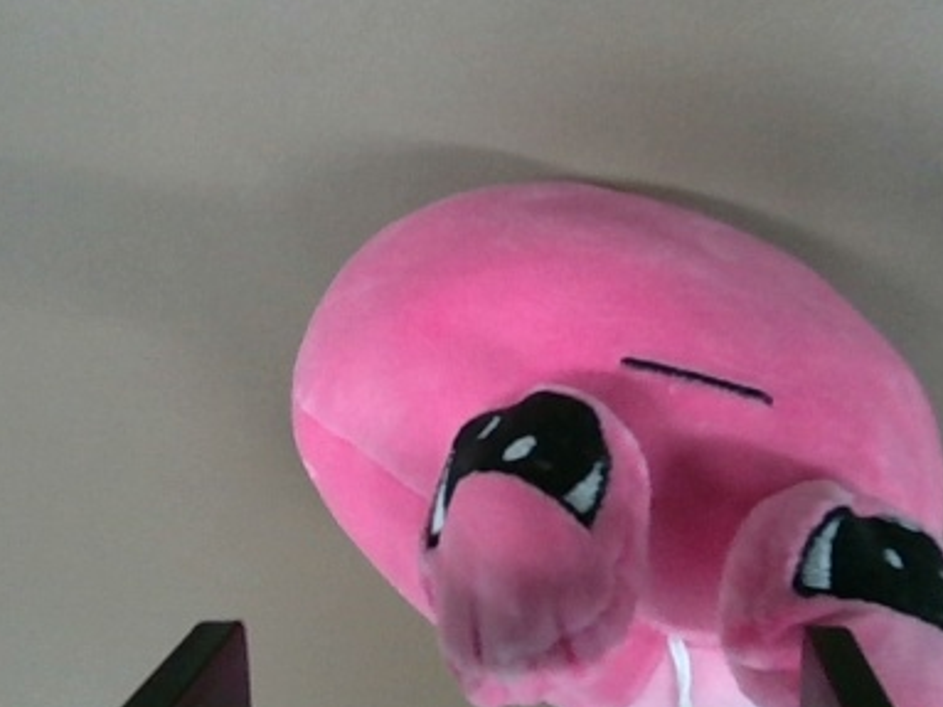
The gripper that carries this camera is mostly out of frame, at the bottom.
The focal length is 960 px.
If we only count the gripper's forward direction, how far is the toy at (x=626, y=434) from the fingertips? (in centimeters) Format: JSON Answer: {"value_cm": 2.6}
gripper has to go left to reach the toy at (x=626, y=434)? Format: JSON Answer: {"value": false}
